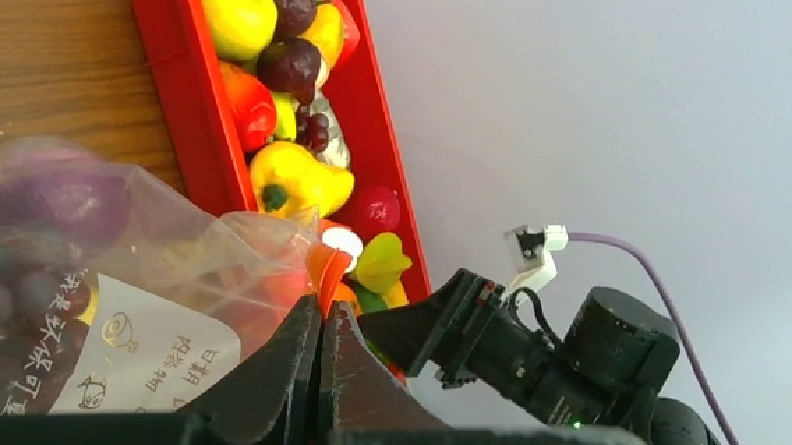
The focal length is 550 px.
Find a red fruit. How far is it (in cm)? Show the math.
Pixel: (251, 103)
Opposite edges: (240, 69), (263, 143)
Size in pixels = sqrt((263 - 240)**2 + (143 - 69)**2) = 77 px
Physical size ~ 6.3 cm
Distance from the camera = focal length * physical size / size in pixels = 550 * 6.3 / 77 = 45.0 cm
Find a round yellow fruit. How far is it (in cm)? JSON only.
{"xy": [241, 13], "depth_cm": 41.1}
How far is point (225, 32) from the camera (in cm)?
40.8
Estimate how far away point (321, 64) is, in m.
0.455
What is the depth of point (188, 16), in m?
0.385
